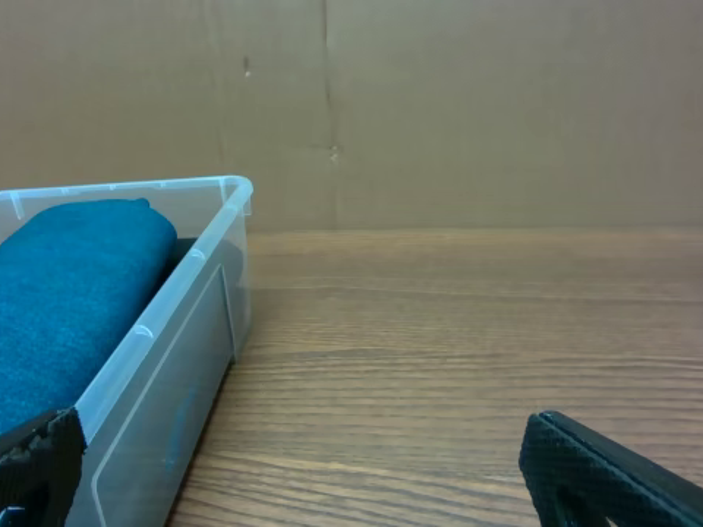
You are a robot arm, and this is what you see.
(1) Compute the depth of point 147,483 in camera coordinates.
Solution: The depth is 23.0 cm.
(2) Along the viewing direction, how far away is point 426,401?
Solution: The depth is 35.5 cm.
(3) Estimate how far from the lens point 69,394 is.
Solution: 21.5 cm from the camera.
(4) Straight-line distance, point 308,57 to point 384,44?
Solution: That's roughly 9.0 cm.
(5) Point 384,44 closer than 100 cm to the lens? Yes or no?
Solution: Yes.
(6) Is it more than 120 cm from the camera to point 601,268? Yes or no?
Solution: No.
